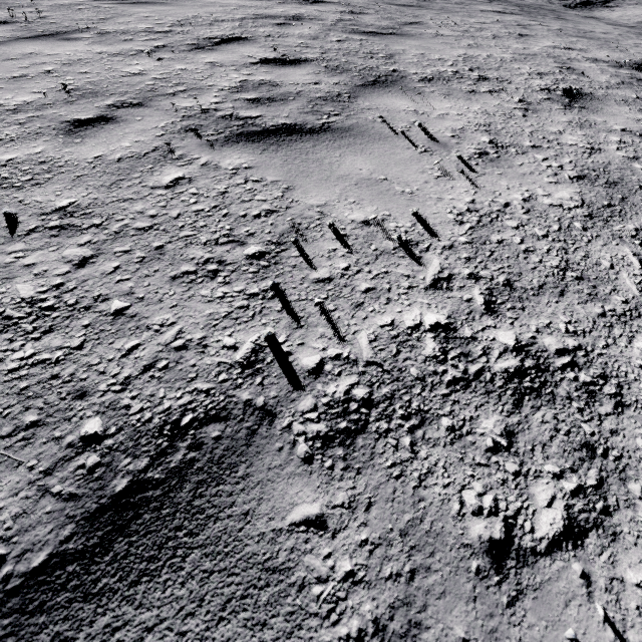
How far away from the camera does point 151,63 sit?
333cm

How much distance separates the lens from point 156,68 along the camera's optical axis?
10.6ft

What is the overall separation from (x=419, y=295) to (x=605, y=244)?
1.18 metres

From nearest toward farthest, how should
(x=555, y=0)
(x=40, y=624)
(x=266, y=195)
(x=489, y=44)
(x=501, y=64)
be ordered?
(x=40, y=624)
(x=266, y=195)
(x=501, y=64)
(x=489, y=44)
(x=555, y=0)

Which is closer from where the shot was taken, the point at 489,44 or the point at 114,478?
the point at 114,478

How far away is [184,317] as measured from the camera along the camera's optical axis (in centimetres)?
129

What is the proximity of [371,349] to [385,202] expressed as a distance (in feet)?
3.46

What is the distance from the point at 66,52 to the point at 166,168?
10.0ft

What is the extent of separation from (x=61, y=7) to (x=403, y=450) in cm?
787

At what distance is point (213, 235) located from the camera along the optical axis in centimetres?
162

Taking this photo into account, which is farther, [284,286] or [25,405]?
[284,286]

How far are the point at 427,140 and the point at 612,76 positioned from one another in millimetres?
4129

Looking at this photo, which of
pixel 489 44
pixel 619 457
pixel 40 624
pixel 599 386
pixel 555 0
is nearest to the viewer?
pixel 40 624

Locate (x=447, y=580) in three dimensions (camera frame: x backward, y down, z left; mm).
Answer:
(-816, 659, -323)

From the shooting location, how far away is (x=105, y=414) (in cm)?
103

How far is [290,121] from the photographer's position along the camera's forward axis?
8.46 feet

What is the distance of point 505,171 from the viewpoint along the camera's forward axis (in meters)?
2.23

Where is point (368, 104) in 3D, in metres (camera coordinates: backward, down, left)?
(-2.95, -1.99, -0.44)

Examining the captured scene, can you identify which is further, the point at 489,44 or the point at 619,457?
the point at 489,44

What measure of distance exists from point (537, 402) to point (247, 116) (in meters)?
2.78

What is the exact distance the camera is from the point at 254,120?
8.37 ft

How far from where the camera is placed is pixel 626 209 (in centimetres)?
199

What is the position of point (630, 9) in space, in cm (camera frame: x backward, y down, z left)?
(-7062, -6853, -6809)
